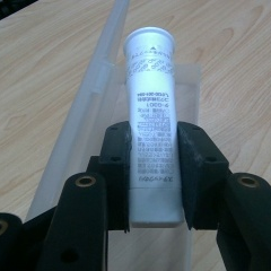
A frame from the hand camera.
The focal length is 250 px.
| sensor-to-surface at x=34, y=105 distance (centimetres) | 22.4 |
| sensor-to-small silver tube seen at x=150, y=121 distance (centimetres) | 10.0 |
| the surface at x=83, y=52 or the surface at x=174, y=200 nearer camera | surface at x=174, y=200 |
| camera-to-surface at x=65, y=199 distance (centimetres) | 6.5 |
